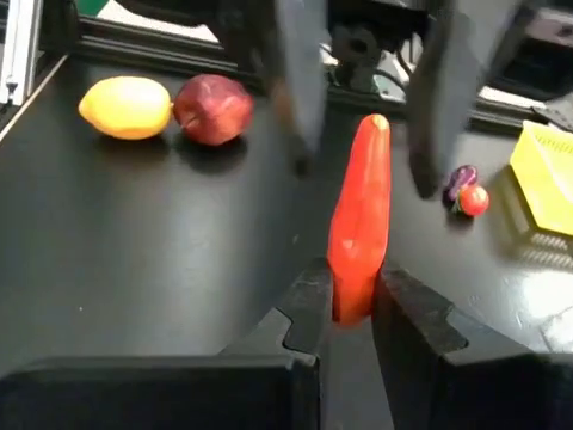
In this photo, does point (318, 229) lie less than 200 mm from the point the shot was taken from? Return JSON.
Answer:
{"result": false}
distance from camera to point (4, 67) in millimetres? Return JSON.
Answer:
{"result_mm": 386}
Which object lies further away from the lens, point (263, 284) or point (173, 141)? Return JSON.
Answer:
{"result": "point (173, 141)"}
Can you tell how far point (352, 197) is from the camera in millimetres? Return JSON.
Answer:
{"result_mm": 87}
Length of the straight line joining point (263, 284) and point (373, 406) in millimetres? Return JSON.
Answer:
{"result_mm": 117}
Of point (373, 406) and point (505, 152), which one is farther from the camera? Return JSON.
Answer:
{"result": "point (505, 152)"}
